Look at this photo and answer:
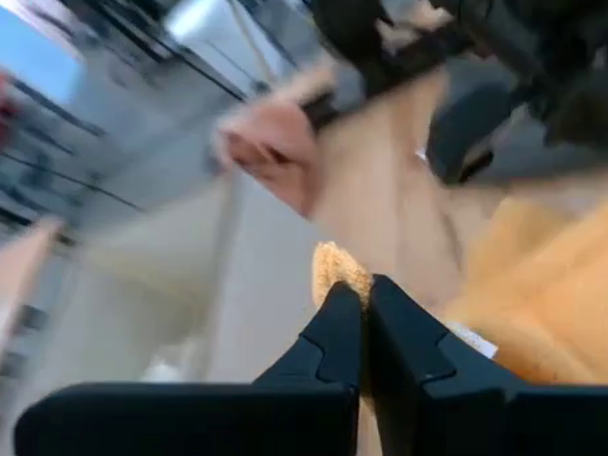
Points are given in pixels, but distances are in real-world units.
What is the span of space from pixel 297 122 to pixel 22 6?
154.86 inches

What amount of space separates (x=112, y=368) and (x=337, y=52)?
0.478 metres

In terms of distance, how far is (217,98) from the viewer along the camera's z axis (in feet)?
10.294

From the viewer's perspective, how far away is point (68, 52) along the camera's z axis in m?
3.784

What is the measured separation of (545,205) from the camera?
1.315ft

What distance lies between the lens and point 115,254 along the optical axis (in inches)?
20.48

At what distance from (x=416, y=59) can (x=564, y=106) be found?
0.409 meters

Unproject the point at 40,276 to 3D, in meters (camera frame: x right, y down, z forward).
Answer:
(-0.993, 0.182, 1.664)

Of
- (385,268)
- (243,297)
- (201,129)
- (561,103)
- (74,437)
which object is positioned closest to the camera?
(74,437)

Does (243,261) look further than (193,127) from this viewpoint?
No

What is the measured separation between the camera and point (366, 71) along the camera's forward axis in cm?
60.2

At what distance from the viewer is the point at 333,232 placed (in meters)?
0.559

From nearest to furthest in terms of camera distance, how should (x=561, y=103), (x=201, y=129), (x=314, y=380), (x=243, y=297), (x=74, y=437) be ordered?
(x=74, y=437) < (x=314, y=380) < (x=561, y=103) < (x=243, y=297) < (x=201, y=129)

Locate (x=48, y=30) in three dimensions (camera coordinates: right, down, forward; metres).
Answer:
(-2.082, -1.616, 3.591)

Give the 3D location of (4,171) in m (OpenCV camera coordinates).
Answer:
(-2.229, -0.418, 3.291)

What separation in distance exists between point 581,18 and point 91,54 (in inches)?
170.86

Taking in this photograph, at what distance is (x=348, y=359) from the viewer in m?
0.067

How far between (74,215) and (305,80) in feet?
10.948

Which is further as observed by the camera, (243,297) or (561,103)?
(243,297)

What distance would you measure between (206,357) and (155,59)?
13.070 ft

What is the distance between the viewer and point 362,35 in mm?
561

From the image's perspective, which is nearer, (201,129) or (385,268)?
(385,268)

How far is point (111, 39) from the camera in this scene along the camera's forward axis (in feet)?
12.027
